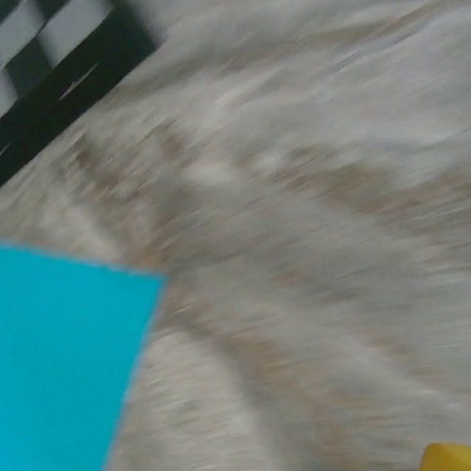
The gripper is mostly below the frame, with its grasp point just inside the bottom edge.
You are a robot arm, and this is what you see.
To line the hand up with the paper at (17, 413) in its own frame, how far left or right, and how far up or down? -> Move 4 in left and 5 in down.
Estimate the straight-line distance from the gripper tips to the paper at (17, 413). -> My estimate: 9 in.
